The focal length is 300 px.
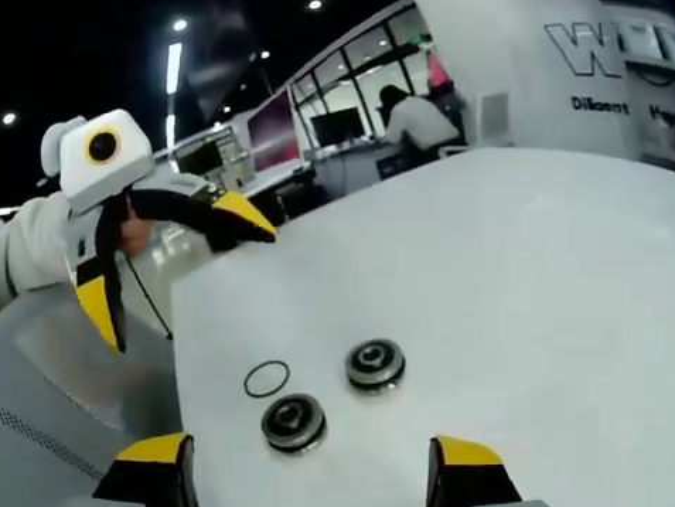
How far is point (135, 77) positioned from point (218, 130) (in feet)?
8.34

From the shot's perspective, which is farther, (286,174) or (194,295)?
(286,174)

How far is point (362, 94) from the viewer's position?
4.00 m

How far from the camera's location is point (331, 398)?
0.20 m

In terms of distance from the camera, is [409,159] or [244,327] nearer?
[244,327]

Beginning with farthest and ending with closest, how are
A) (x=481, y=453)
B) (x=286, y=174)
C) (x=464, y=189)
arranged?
(x=286, y=174) > (x=464, y=189) > (x=481, y=453)

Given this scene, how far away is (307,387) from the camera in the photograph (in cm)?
21.4

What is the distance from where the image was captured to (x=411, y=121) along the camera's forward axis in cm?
190.0

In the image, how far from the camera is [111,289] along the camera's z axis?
147mm

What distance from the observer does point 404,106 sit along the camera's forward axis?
74.69 inches

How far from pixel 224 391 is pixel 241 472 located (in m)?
0.09

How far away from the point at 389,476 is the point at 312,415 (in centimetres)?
6.3

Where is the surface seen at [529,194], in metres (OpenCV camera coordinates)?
(0.354, -0.119, 0.460)

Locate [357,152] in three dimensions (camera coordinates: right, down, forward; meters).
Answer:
(0.174, -0.841, 2.377)

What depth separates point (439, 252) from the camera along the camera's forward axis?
35.6 cm

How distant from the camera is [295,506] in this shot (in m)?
0.12

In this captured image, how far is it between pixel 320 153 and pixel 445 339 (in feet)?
9.40

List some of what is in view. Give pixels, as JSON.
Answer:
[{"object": "loose black rubber ring", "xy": [266, 380]}]
